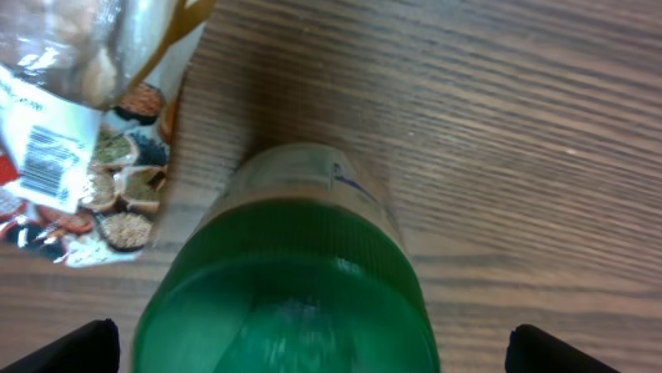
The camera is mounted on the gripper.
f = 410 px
The spot at <579, 106> or the spot at <152, 342>, which one's closer? -> spot at <152, 342>
In this image, which is closer: the spot at <571, 357> or the spot at <504, 89>? -> spot at <571, 357>
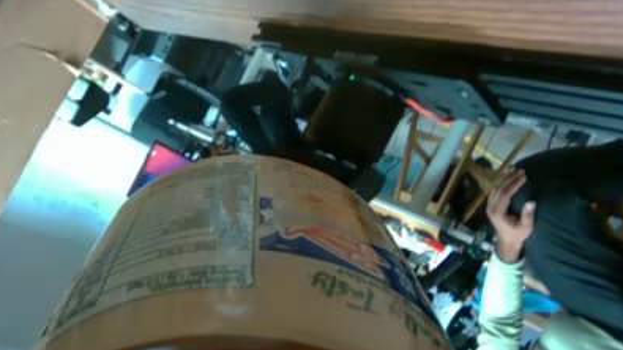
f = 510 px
The spot at <43, 63> or the spot at <354, 22>, which one's closer? -> spot at <354, 22>
In this image, which is closer: the spot at <67, 160> or the spot at <160, 301>? -> spot at <160, 301>
